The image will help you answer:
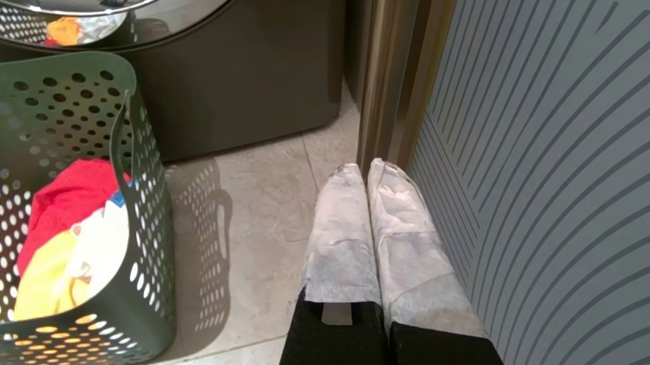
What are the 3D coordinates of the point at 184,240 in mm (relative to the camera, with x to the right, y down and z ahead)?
(-246, 101, 826)

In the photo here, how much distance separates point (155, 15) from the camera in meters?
0.632

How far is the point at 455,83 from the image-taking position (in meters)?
0.357

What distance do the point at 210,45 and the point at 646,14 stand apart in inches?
24.39

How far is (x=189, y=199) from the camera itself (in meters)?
0.871

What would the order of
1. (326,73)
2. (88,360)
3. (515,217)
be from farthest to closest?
(326,73) > (88,360) > (515,217)

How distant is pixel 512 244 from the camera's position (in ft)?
1.050

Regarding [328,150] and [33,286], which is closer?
[33,286]

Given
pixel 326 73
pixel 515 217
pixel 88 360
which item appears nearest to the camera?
pixel 515 217

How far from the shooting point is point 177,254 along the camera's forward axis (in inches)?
31.96

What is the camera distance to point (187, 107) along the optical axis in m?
0.799

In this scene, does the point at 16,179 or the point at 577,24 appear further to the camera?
the point at 16,179

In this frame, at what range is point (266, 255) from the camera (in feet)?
2.670

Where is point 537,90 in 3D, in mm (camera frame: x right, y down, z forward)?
(118, -51, 263)

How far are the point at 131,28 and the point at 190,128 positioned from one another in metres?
0.235

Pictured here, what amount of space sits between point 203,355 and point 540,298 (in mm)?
561

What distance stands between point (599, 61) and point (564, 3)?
0.036 m

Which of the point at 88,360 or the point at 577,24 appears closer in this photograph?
the point at 577,24

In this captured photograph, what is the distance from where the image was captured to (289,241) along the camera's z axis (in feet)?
2.716

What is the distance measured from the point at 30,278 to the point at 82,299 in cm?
8.5

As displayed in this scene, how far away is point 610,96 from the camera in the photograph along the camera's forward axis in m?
0.212

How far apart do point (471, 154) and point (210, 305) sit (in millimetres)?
548

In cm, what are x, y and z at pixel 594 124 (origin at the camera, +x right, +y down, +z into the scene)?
(12.8, -2.8, 22.4)
